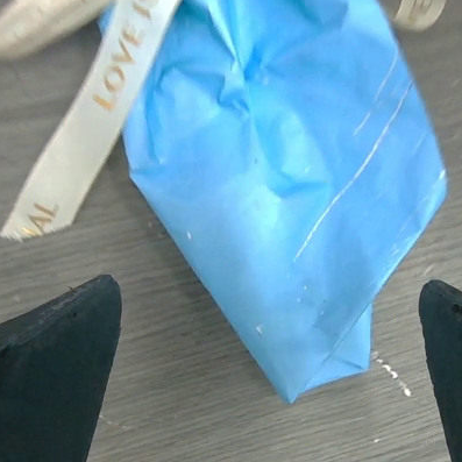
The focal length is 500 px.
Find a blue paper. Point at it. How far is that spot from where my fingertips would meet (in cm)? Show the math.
Where the fingertips would meet: pixel (268, 292), depth ≈ 14.9 cm
Blue paper: pixel (285, 156), depth ≈ 20.0 cm
Forward = object depth − fingertip depth = 20.0 − 14.9 = 5.1 cm
Right of the fingertips ≈ 0.6 cm
Down from the fingertips ≈ -4.8 cm
Distance = √(forward² + right² + down²) = √(5.1² + 0.6² + (-4.8)²) = 7.0 cm
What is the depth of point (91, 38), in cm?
22.9
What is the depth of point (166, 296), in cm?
22.2
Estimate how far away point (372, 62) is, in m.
0.186
